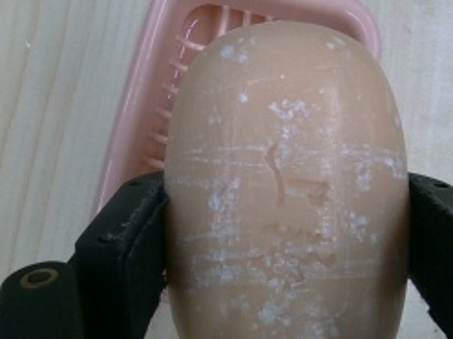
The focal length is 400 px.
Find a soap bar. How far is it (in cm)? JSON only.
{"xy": [287, 215], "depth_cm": 7.5}
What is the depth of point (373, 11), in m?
0.17
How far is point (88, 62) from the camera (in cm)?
17.4
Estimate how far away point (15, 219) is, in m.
0.17
